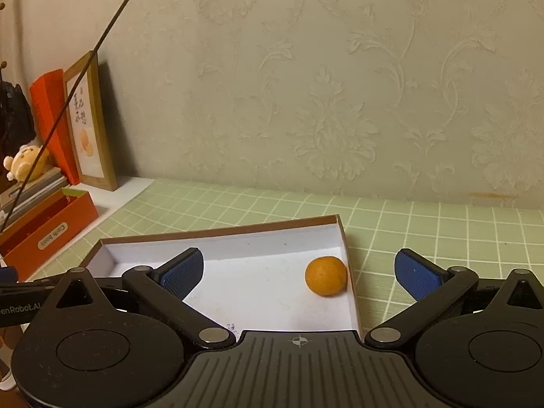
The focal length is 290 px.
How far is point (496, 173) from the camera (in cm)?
33.3
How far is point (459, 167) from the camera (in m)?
0.355
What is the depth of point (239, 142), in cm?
49.2
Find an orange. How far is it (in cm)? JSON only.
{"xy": [325, 275], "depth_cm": 25.0}
